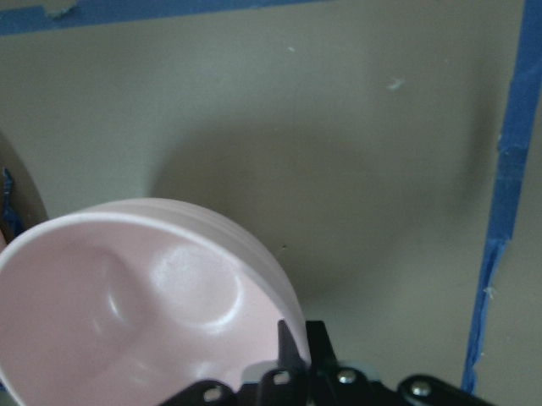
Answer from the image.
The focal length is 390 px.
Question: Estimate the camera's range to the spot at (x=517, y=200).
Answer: 15cm

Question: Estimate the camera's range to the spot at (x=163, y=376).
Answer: 18cm

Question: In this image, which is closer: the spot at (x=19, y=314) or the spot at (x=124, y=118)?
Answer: The spot at (x=19, y=314)

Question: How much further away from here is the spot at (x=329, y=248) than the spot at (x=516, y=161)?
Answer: 3cm

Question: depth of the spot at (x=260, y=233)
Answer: 19cm

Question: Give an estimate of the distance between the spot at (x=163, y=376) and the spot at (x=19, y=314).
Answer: 7cm

